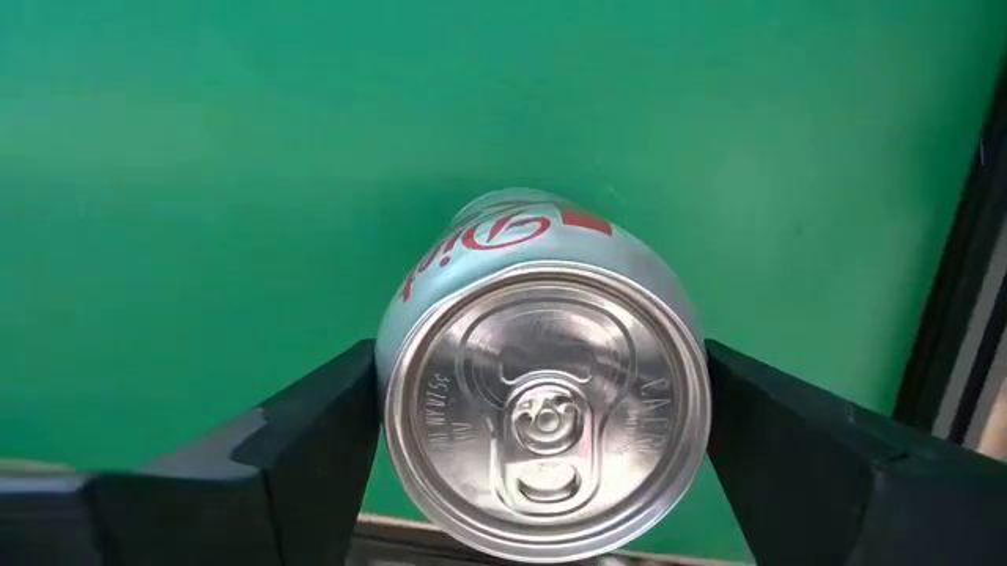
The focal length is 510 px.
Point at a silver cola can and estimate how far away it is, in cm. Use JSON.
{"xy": [540, 356], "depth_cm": 8.9}
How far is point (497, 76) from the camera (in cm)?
19.4
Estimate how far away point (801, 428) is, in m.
0.072
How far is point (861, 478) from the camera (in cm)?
6.2
